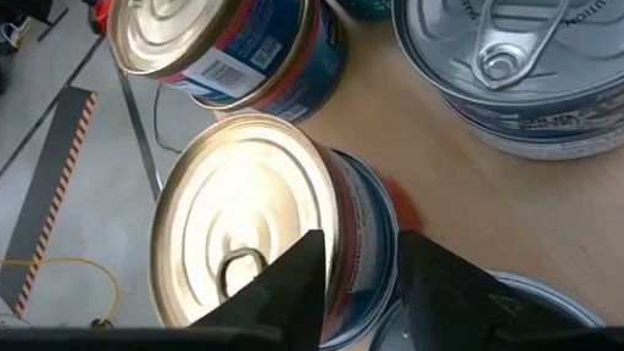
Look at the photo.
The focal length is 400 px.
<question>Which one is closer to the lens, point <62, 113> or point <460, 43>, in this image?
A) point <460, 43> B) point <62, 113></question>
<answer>A</answer>
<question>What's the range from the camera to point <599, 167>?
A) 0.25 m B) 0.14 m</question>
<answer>B</answer>
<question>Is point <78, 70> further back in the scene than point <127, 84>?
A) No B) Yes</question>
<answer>B</answer>
